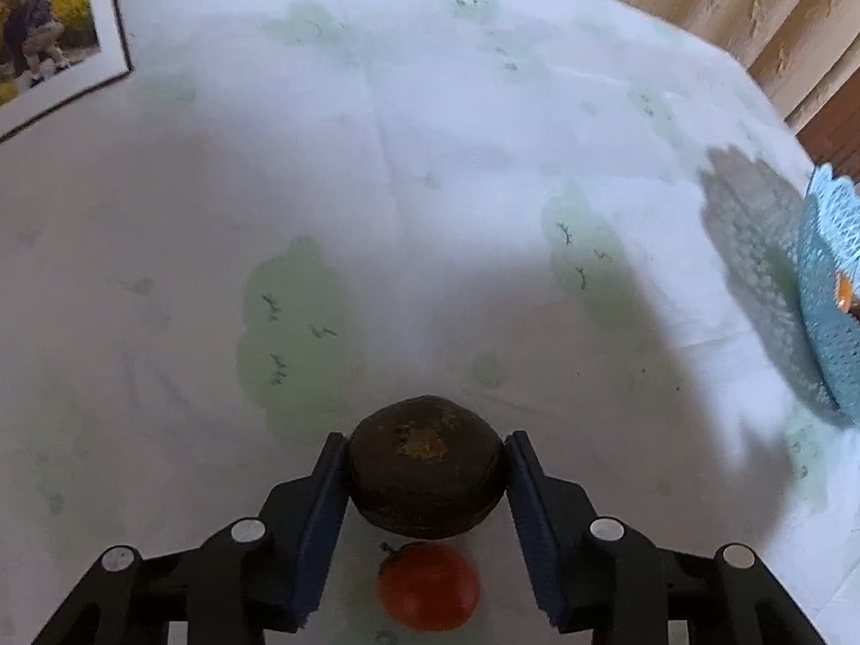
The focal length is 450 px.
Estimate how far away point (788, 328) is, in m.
0.207
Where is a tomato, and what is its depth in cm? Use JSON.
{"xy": [430, 588], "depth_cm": 10.4}
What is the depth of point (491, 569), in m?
0.127
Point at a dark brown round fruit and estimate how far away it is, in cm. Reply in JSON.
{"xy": [425, 461], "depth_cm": 10.5}
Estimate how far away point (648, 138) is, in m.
0.237
